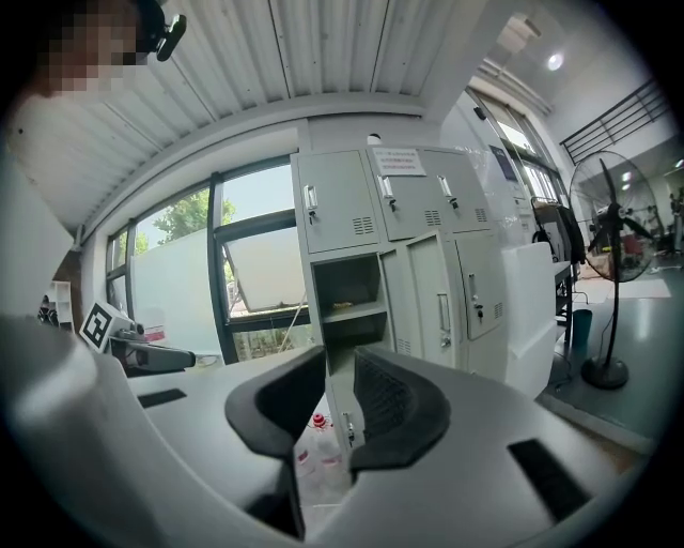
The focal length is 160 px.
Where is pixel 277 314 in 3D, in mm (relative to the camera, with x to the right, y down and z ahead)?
(-513, 357, 1238)

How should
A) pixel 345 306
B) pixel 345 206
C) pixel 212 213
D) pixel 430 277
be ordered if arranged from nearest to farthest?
pixel 430 277 < pixel 345 206 < pixel 345 306 < pixel 212 213

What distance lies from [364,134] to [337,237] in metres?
1.204

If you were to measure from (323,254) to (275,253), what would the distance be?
98.1cm

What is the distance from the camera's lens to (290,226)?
53.32 inches

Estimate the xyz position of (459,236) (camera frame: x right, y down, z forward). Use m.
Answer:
(0.496, -0.143, 0.582)

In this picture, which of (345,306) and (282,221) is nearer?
(345,306)

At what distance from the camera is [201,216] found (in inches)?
52.87

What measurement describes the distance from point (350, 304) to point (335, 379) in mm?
334

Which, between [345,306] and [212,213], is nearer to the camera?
[345,306]

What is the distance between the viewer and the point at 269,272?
138.8 cm

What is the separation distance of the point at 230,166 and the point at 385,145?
5.102 ft

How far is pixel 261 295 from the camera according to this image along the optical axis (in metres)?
1.387

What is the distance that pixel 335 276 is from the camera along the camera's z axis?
94.6 cm

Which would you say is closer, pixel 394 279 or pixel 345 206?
pixel 394 279

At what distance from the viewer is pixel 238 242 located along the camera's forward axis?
137.1 cm

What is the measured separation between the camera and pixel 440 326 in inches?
14.47

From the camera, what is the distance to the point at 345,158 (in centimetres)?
58.7

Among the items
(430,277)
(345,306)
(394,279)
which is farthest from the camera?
(345,306)

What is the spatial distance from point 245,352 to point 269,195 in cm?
150.2

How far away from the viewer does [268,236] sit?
1.380 metres

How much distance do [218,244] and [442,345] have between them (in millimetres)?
1729

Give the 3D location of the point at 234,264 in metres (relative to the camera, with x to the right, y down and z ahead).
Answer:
(-1.007, -0.049, 1.376)
